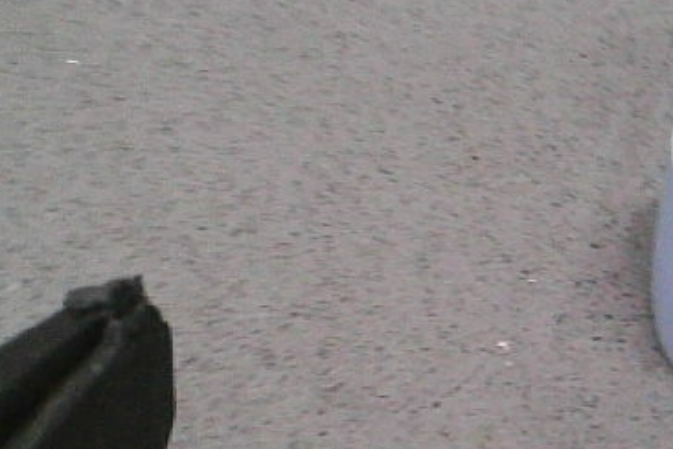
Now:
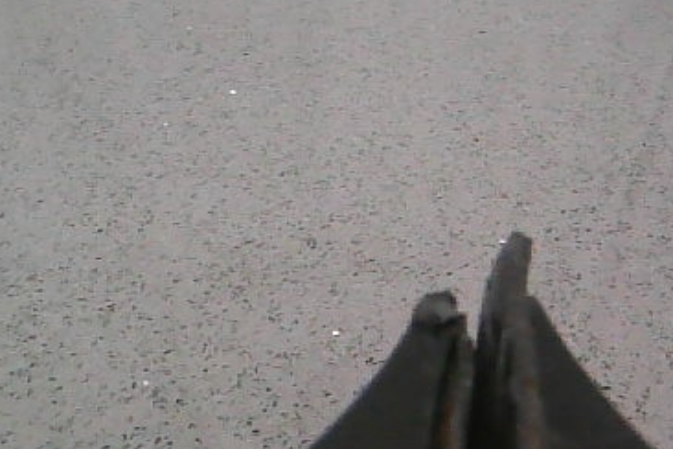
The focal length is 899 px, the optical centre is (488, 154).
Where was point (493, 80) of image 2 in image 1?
[504, 47]
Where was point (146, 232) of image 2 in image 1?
hidden
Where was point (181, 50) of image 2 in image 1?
[122, 9]
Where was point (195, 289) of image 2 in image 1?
hidden
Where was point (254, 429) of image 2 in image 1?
out of view
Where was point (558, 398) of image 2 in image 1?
on the gripper
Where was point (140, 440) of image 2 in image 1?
out of view
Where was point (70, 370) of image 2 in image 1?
out of view
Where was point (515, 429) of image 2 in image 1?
on the gripper
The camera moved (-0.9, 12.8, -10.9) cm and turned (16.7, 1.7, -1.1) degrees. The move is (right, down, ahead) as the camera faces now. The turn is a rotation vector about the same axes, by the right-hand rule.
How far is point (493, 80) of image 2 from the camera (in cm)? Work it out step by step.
Same point in image 1: (504, 47)
Lens distortion: small
Corrected for the turn = (504, 47) rotated by (-16.7, -1.7, 1.1) degrees = (477, 311)
Disparity in y = 311 - 80 = 231 px
Pixels from centre = 311 - 154 = 157 px
Depth = (focal length × move down - pixels from centre × move ahead) / disparity = (899 × 12.8 - 157 × (-10.9)) / 231 = (11507.2 - (-1711.3)) / 231 = 13218.5 / 231 = 57.2 cm
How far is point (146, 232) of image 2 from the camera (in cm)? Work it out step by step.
Same point in image 1: hidden, so can't triangulate
Depth by eye ≈ 41.6 cm
